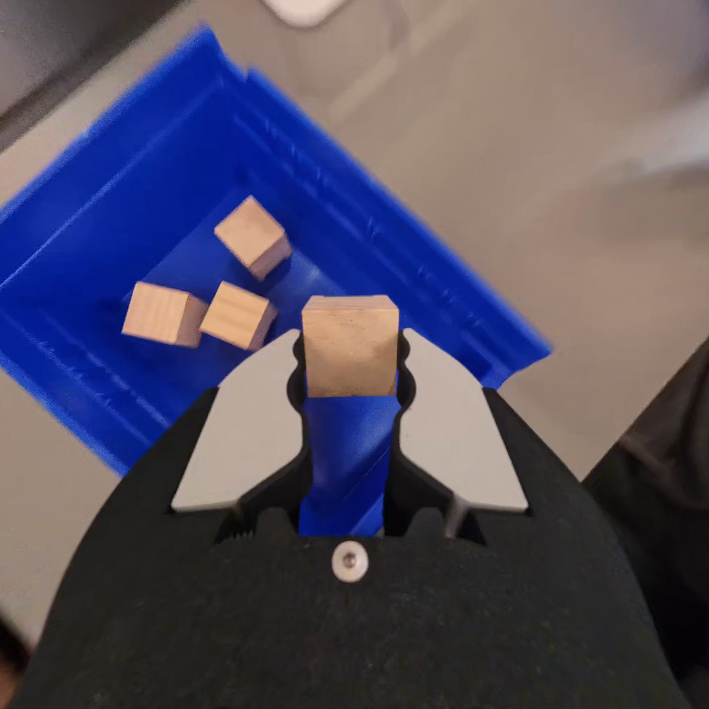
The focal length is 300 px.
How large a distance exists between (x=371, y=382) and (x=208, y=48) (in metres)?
0.22

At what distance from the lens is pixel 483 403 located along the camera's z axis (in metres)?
0.09

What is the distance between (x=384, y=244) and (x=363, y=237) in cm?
2.0

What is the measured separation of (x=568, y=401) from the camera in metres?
0.28

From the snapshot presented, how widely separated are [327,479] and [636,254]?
1.216ft

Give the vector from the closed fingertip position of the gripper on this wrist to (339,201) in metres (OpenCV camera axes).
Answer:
(-0.009, -0.098, 0.066)

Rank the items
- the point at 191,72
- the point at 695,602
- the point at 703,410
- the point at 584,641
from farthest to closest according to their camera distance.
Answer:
1. the point at 703,410
2. the point at 695,602
3. the point at 191,72
4. the point at 584,641

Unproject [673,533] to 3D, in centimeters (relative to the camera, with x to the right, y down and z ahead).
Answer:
(37.2, 20.9, 34.7)

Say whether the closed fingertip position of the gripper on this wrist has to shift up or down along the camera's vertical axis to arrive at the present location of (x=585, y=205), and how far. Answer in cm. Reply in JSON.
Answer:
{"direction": "up", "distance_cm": 13.8}

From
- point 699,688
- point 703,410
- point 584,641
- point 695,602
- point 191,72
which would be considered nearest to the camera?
point 584,641

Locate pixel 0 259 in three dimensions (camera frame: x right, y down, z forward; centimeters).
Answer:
(-20.4, -5.5, 17.1)

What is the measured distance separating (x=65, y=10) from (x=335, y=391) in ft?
1.43

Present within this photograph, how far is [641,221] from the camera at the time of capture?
29.8cm

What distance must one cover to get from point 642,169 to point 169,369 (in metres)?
0.49

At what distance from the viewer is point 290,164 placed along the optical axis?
216mm

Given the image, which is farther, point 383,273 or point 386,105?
point 386,105

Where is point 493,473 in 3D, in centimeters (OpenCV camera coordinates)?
(3.1, 2.7, 6.7)

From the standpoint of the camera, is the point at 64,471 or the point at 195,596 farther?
the point at 64,471

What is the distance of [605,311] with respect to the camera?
0.955 feet

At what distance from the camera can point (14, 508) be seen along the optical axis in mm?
244

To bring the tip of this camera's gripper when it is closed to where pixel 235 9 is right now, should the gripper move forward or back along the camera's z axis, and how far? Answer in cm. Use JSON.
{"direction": "forward", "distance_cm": 13.5}

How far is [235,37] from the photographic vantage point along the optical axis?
27.8 centimetres

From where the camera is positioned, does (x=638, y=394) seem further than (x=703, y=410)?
No

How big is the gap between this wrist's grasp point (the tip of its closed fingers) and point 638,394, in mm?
317

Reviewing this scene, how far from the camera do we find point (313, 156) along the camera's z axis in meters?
0.19

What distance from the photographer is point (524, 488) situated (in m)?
0.06

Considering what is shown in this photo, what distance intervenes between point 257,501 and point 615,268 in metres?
0.38
